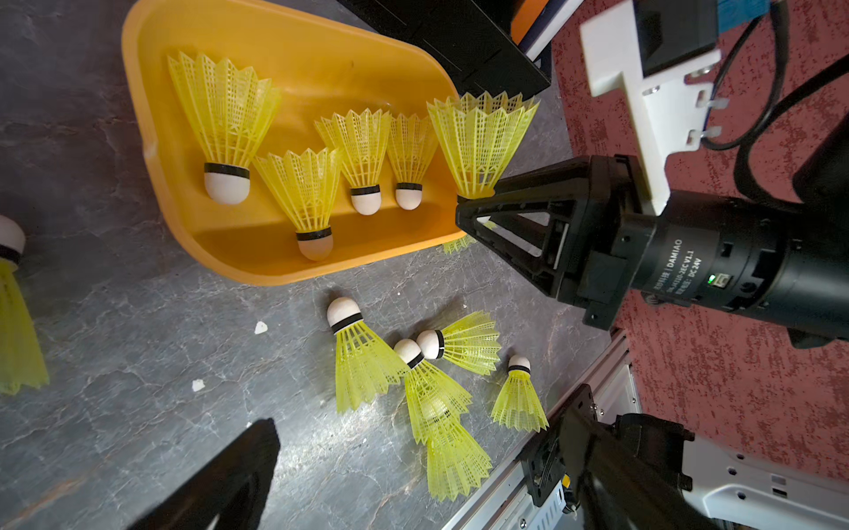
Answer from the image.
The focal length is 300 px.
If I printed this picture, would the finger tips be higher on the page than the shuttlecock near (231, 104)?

no

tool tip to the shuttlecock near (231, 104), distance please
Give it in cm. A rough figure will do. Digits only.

20

